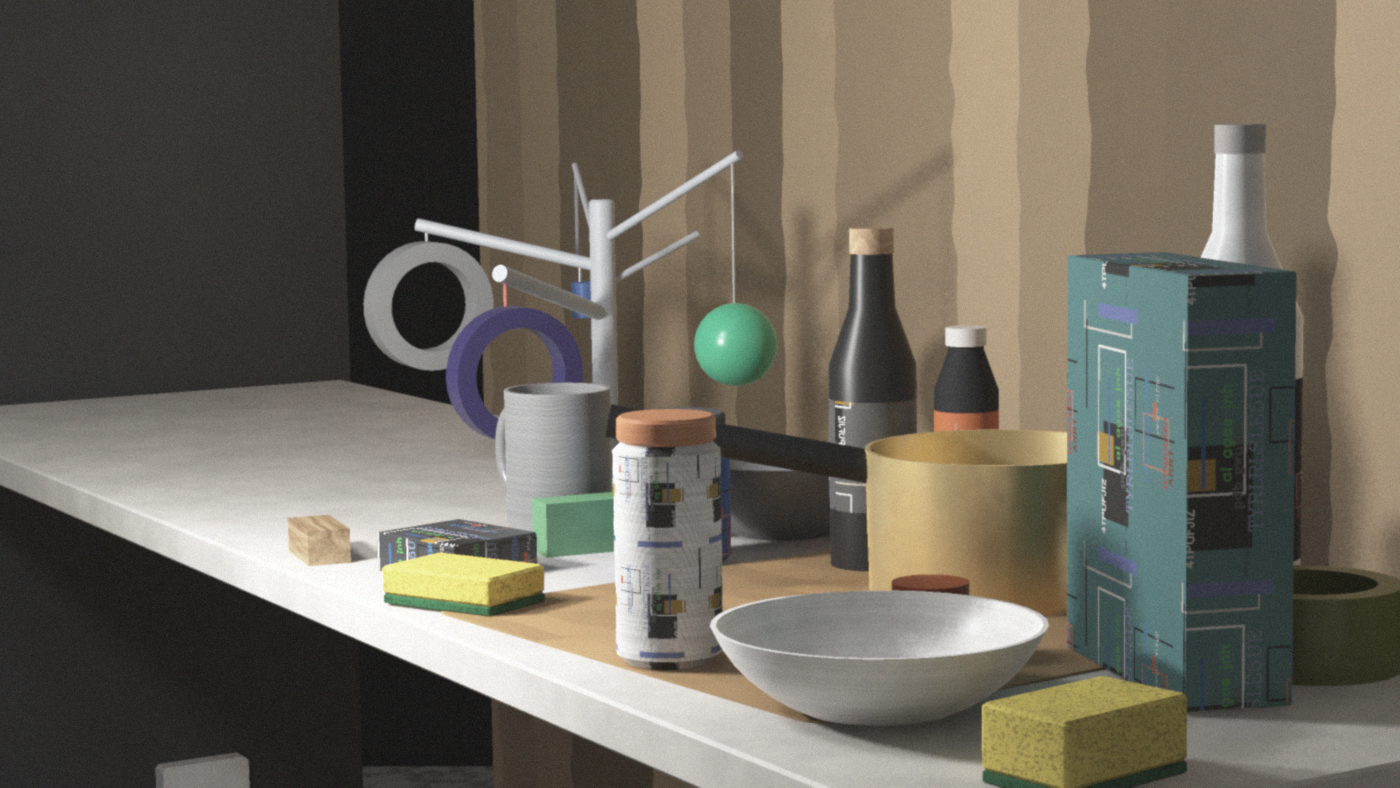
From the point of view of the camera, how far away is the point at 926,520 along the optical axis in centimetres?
164.8

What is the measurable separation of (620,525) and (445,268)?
3.221 meters

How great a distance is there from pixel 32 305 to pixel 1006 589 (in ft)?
5.015

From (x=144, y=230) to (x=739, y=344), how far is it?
103.4 cm

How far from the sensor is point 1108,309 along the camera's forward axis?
1.466 meters

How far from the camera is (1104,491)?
1.483 meters

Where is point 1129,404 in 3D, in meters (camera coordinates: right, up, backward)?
(0.233, -0.006, -1.443)

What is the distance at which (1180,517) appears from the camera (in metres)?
1.382

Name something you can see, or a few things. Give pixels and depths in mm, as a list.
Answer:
- box (1182, 474): 1377 mm

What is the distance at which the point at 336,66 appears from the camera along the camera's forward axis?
3.001 meters

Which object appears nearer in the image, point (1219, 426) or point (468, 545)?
point (1219, 426)

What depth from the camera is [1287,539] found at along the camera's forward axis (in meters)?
1.389

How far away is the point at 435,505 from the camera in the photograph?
83.56 inches

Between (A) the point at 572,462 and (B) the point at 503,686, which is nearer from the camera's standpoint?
(B) the point at 503,686

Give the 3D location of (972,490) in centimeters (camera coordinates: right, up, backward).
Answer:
(16.7, -5.9, -163.2)

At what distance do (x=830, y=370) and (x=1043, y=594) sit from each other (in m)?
0.250

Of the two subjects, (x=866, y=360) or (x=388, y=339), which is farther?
(x=388, y=339)

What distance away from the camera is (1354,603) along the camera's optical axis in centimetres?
144.7
